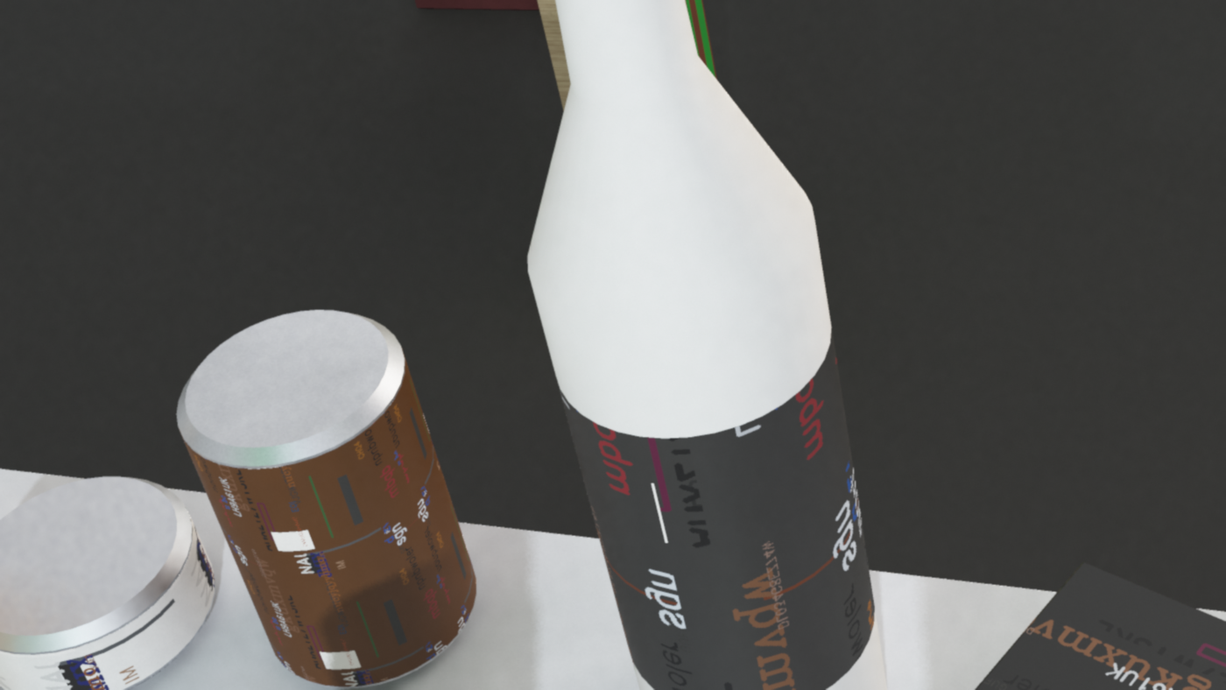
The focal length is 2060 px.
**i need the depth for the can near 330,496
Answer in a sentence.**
The distance between the camera and the can near 330,496 comes out to 0.635m.

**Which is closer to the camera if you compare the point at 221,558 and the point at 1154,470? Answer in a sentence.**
Of the point at 221,558 and the point at 1154,470, the one in front from the camera's view is the point at 221,558.

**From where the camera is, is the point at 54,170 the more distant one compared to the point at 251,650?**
yes

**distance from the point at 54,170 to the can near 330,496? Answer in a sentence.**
The estimated distance from the can near 330,496 to the point at 54,170 is 2.039m.

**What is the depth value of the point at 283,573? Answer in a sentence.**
Along the camera's viewing axis, the point at 283,573 is 0.656m out.

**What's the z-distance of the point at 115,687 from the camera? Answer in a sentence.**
The range from the camera to the point at 115,687 is 0.705m.

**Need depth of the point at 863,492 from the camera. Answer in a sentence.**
The estimated depth of the point at 863,492 from the camera is 1.859m.

